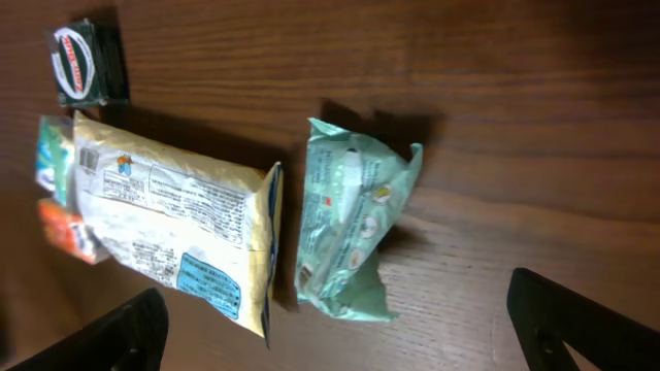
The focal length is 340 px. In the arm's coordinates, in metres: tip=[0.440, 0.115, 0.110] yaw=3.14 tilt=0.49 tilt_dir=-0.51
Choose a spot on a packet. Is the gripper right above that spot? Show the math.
Packet: pixel (361, 178)
Going straight down, the gripper lands at: (413, 207)
Error right in the image ~ -0.020 m
Error up in the image ~ 0.021 m
Image right, in the arm's axes = (cos(yaw), sin(yaw)) = (cos(3.14), sin(3.14)) = (-1.000, 0.002)
Image up, in the arm's axes = (-sin(yaw), cos(yaw)) = (-0.002, -1.000)
Move = error right * image right + error up * image up = -0.020 * (-1.000, 0.002) + 0.021 * (-0.002, -1.000) = (0.020, -0.021) m
Target = tip + move = (0.440, 0.115) + (0.020, -0.021) = (0.460, 0.094) m
Distance to move = sqrt(0.020**2 + (-0.021)**2) = 0.029 m
Lined up (within 0.02 m)? 0.029 >= 0.02, so no
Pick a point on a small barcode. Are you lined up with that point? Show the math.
Small barcode: pixel (88, 155)
Going straight down, the gripper lands at: (413, 207)
Error right in the image ~ -0.242 m
Error up in the image ~ 0.023 m
Image right, in the arm's axes = (cos(yaw), sin(yaw)) = (cos(3.14), sin(3.14)) = (-1.000, 0.002)
Image up, in the arm's axes = (-sin(yaw), cos(yaw)) = (-0.002, -1.000)
Move = error right * image right + error up * image up = -0.242 * (-1.000, 0.002) + 0.023 * (-0.002, -1.000) = (0.242, -0.023) m
Target = tip + move = (0.440, 0.115) + (0.242, -0.023) = (0.682, 0.092) m
Distance to move = sqrt(0.242**2 + (-0.023)**2) = 0.243 m
Lined up (within 0.02 m)? 0.243 >= 0.02, so no
